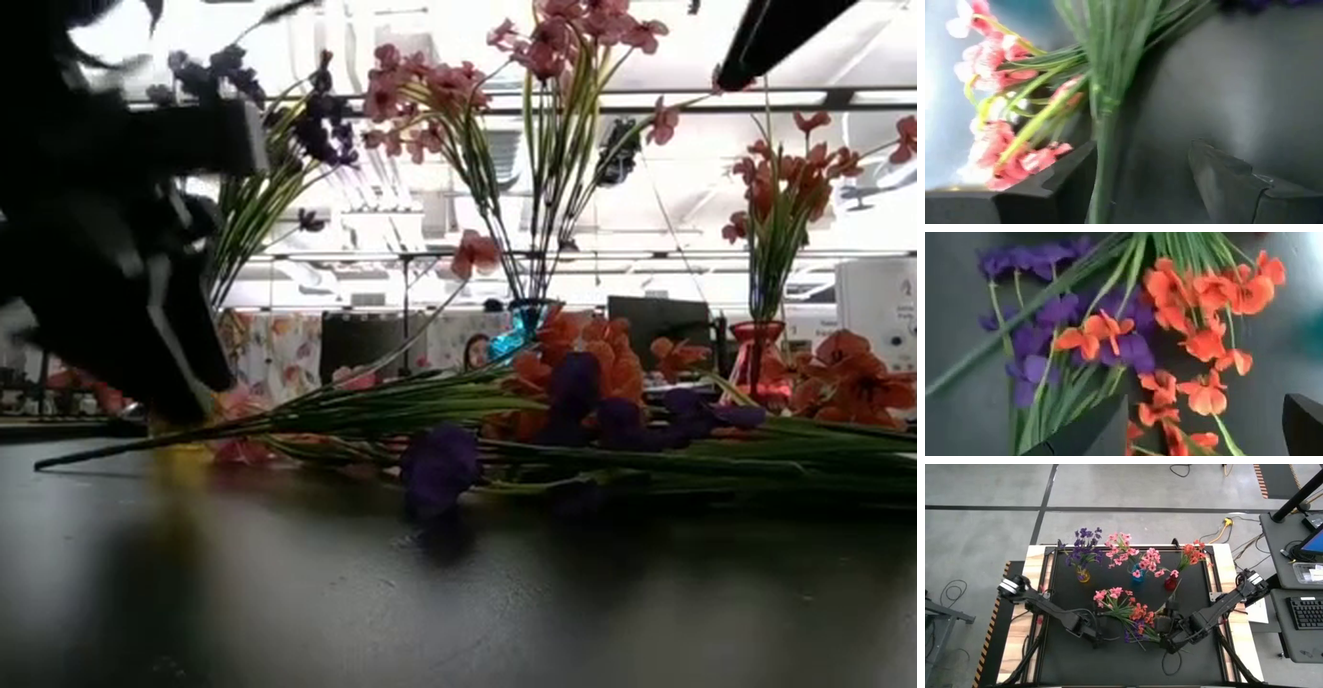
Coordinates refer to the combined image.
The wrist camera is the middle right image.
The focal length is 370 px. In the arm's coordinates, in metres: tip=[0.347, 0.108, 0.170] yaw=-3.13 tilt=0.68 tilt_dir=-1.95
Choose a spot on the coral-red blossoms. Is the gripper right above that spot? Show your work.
Coral-red blossoms: at (1199, 394)
Going straight down, the gripper lands at: (1125, 435)
Gap right in the picture ≈ 0.038 m
Gap up in the picture ≈ 0.026 m
Picture right, in the arm's axes = (cos(yaw), sin(yaw)) = (cos(-3.13), sin(-3.13)) = (-1.000, -0.012)
Picture up, in the arm's axes = (-sin(yaw), cos(yaw)) = (0.012, -1.000)
Move = gap right × picture right + gap up × picture up = 0.038 × (-1.000, -0.012) + 0.026 × (0.012, -1.000) = (-0.038, -0.026) m
New position = tip + move = (0.347, 0.108) + (-0.038, -0.026) = (0.309, 0.082) m
Distance to move = √((-0.038)² + (-0.026)²) = 0.046 m
Lined up (within 0.02 m)? 0.046 ≥ 0.02, so no
